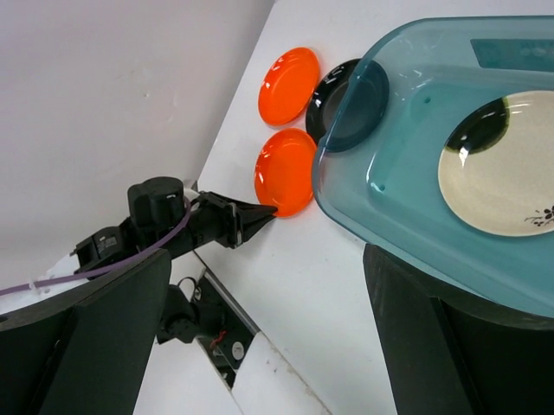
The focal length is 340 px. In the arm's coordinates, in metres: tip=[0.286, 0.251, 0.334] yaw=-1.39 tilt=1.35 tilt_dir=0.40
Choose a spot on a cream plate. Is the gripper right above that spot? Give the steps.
Cream plate: pixel (497, 156)
Going straight down, the gripper lands at: (478, 305)
Error right in the picture ≈ 0.056 m
Error up in the picture ≈ 0.149 m
Picture right, in the arm's axes = (cos(yaw), sin(yaw)) = (cos(-1.39), sin(-1.39)) = (0.180, -0.984)
Picture up, in the arm's axes = (-sin(yaw), cos(yaw)) = (0.984, 0.180)
Move = error right × picture right + error up × picture up = 0.056 × (0.180, -0.984) + 0.149 × (0.984, 0.180) = (0.157, -0.028) m
Target = tip + move = (0.286, 0.251) + (0.157, -0.028) = (0.443, 0.223) m
Distance to move = √(0.157² + (-0.028)²) = 0.159 m
Lined up (within 0.02 m)? 0.159 ≥ 0.02, so no
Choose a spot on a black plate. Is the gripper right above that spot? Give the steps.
Black plate: pixel (366, 108)
Going straight down, the gripper lands at: (478, 305)
Error right in the picture ≈ -0.069 m
Error up in the picture ≈ 0.259 m
Picture right, in the arm's axes = (cos(yaw), sin(yaw)) = (cos(-1.39), sin(-1.39)) = (0.180, -0.984)
Picture up, in the arm's axes = (-sin(yaw), cos(yaw)) = (0.984, 0.180)
Move = error right × picture right + error up × picture up = -0.069 × (0.180, -0.984) + 0.259 × (0.984, 0.180) = (0.242, 0.115) m
Target = tip + move = (0.286, 0.251) + (0.242, 0.115) = (0.528, 0.366) m
Distance to move = √(0.242² + 0.115²) = 0.268 m
Lined up (within 0.02 m)? 0.268 ≥ 0.02, so no
